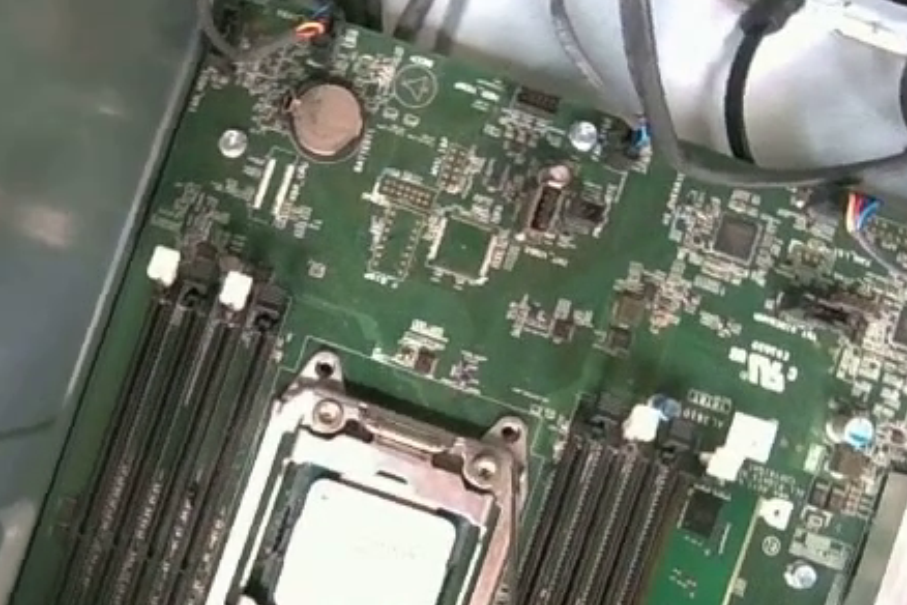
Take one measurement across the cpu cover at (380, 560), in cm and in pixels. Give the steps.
True size ~ 7.7 cm
Edge pixels: (236, 512), (495, 600)
Size in the image = sqrt((495 - 236)**2 + (600 - 512)**2) = 274 px
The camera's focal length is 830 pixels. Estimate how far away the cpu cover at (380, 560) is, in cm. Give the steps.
Distance from the camera = focal length * true size / size in the image = 830 * 7.7 / 274 = 23.3 cm
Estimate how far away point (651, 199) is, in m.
0.236
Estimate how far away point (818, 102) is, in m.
0.250
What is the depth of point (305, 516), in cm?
22.6
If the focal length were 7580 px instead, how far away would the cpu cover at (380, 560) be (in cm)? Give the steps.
Distance from the camera = focal length * true size / size in the image = 7580 * 7.7 / 274 = 213.0 cm
